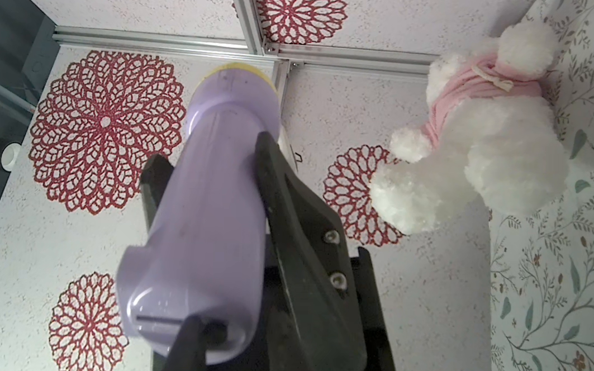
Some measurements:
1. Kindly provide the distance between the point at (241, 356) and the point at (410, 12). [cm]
The point at (241, 356) and the point at (410, 12) sit about 63.9 cm from each other.
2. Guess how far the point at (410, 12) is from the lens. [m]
Relative to the camera, the point at (410, 12) sits at a depth of 0.613 m.
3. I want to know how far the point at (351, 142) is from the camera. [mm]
In this image, the depth of the point at (351, 142) is roughly 729 mm.
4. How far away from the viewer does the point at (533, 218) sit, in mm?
Seen from the camera, the point at (533, 218) lies at a depth of 494 mm.
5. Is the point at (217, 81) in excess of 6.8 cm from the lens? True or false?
true
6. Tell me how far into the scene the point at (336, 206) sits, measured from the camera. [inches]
The camera is separated from the point at (336, 206) by 27.9 in.
